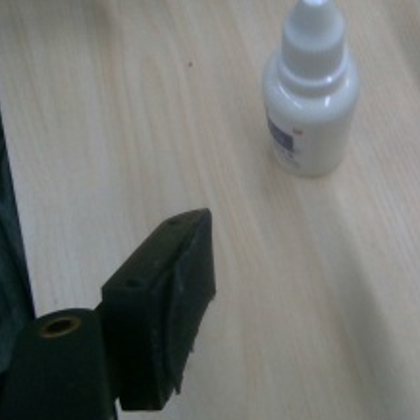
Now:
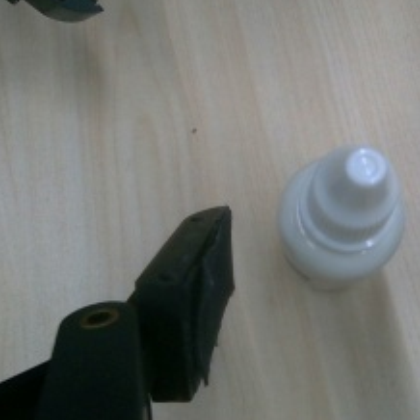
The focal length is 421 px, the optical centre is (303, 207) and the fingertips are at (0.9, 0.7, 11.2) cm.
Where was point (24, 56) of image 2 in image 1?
[41, 17]
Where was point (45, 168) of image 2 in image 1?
[68, 104]
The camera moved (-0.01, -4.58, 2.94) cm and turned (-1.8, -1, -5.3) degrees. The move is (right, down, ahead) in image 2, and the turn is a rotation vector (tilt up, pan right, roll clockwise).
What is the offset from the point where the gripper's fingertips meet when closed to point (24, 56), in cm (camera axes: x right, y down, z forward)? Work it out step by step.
Same point in image 1: (41, 17)
Lens distortion: small
Corrected for the turn = (41, 17) rotated by (1.8, 1, 5.3) degrees = (66, -20)
Shift in y = -20 − 56 = -76 px
Pixels from centre = -20 − 207 = -227 px
Depth = (focal length × move down − pixels from centre × move ahead) ÷ shift = (421 × (-4.58) − (-227) × 2.94) ÷ (-76) = (-1928.18 − (-667.38)) ÷ (-76) = -1260.8 ÷ (-76) = 16.6 cm
Right of the camera ≈ -11.2 cm
Down from the camera ≈ -6.0 cm
Offset = (right, down, depth) − fingertips = (-11.2, -6.0, 16.6) − (0.9, 0.7, 11.2) = (-12.1, -6.7, 5.4) cm
Between the fingers? no
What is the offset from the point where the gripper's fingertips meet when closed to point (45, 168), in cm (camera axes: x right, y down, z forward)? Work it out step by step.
Same point in image 1: (68, 104)
Lens distortion: small
Corrected for the turn = (68, 104) rotated by (1.8, 1, 5.3) degrees = (87, 70)
Shift in y = 70 − 168 = -98 px
Pixels from centre = 70 − 207 = -137 px
Depth = (focal length × move down − pixels from centre × move ahead) ÷ shift = (421 × (-4.58) − (-137) × 2.94) ÷ (-98) = (-1928.18 − (-402.78)) ÷ (-98) = -1525.4 ÷ (-98) = 15.6 cm
Right of the camera ≈ -9.7 cm
Down from the camera ≈ -1.5 cm
Offset = (right, down, depth) − fingertips = (-9.7, -1.5, 15.6) − (0.9, 0.7, 11.2) = (-10.6, -2.2, 4.4) cm
Between the fingers? no
